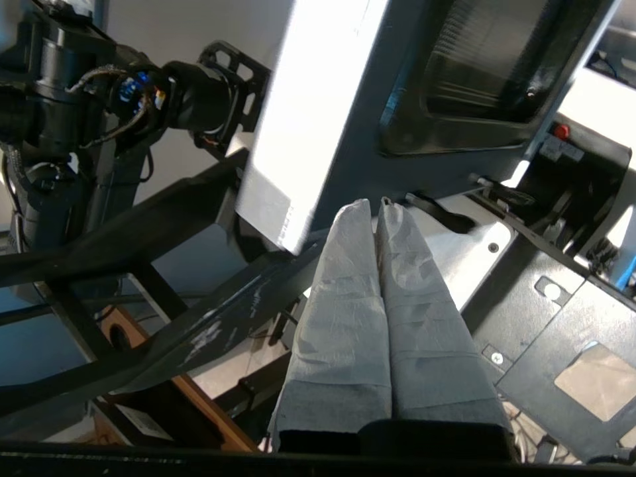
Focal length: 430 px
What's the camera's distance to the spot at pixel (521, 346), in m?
Roughly 0.404m
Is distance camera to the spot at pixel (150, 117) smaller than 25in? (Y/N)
Y
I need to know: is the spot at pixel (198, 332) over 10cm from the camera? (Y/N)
Y
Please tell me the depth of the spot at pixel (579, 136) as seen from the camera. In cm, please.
Roughly 76.9cm
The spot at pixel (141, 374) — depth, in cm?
Roughly 18.4cm
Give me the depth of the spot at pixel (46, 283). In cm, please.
Roughly 21.0cm
